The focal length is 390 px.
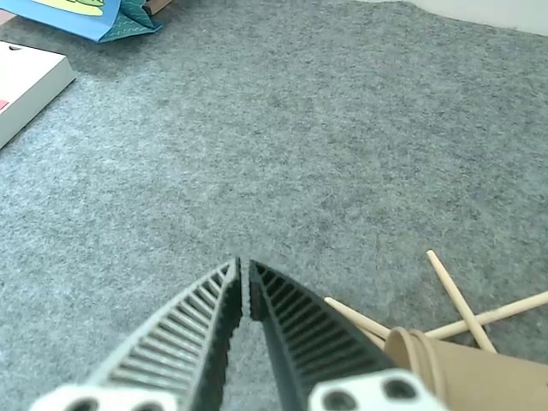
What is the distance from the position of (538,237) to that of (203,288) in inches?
8.74

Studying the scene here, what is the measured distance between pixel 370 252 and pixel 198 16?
31.1 cm

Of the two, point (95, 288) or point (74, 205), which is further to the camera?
point (74, 205)

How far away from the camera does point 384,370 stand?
0.267 feet

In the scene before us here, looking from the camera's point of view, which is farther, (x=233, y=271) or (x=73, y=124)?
(x=73, y=124)

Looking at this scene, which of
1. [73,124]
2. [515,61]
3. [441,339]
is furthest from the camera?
[515,61]

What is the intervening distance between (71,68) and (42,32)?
0.080 meters

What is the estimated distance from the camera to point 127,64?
35.4cm

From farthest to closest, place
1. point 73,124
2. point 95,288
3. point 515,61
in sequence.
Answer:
point 515,61 > point 73,124 > point 95,288

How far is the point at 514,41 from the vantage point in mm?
362

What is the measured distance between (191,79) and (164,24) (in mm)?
99

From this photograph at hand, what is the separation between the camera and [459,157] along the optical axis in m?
0.278

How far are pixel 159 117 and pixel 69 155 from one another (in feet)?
0.237

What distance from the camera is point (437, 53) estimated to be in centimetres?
35.2

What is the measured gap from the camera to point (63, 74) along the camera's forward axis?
33.1cm

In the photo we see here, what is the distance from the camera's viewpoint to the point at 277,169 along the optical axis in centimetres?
27.6

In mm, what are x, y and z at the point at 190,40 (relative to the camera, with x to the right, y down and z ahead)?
(-79, -160, 375)

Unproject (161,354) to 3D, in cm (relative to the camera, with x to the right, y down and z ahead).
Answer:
(-2.5, 3.4, 8.8)

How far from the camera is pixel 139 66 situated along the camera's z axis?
1.155 ft

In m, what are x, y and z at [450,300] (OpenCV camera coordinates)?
(0.099, 0.053, 0.216)

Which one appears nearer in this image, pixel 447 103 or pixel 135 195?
pixel 135 195

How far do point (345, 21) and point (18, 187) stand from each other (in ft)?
1.067

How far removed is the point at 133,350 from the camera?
3.50 inches
